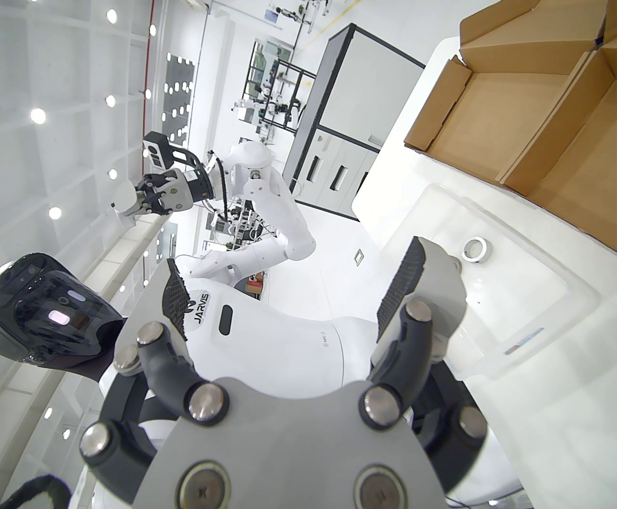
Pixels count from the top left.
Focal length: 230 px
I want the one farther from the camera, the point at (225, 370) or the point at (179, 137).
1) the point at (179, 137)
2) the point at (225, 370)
1)
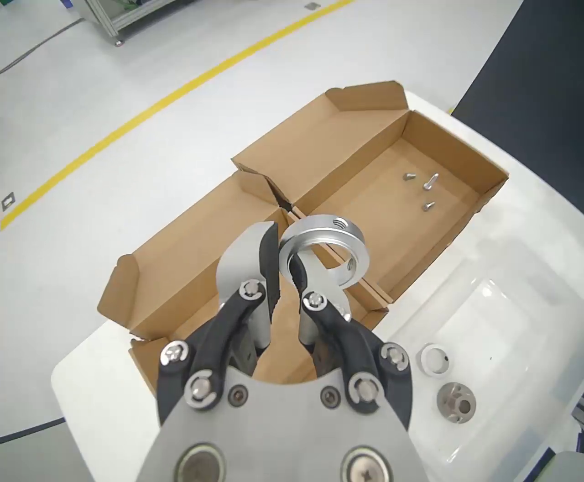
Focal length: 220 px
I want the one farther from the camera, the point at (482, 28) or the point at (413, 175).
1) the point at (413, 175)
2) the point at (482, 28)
2)
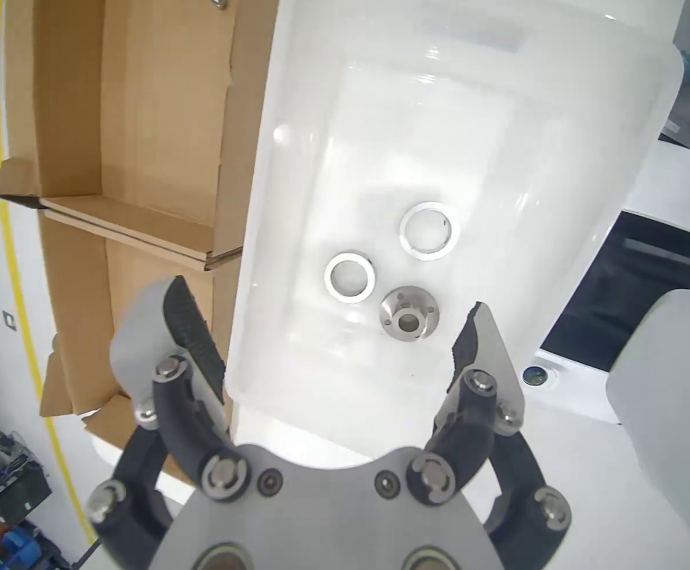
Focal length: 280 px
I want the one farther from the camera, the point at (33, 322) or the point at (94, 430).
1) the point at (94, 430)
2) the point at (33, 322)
2)
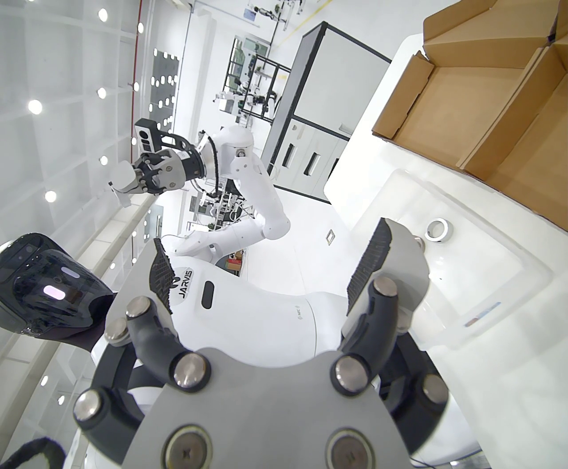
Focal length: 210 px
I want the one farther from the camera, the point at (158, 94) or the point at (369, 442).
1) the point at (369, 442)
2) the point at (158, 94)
2)
